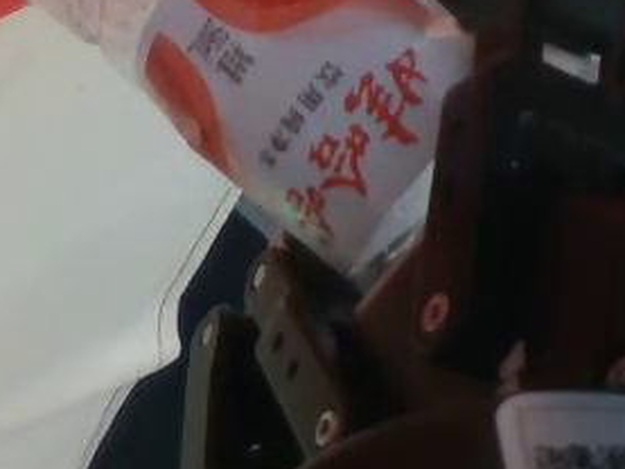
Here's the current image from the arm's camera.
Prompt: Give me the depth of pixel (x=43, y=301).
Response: Approximately 0.648 meters.

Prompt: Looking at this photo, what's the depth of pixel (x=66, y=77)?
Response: Approximately 0.487 meters.

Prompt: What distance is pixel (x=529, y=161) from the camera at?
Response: Approximately 0.160 meters.

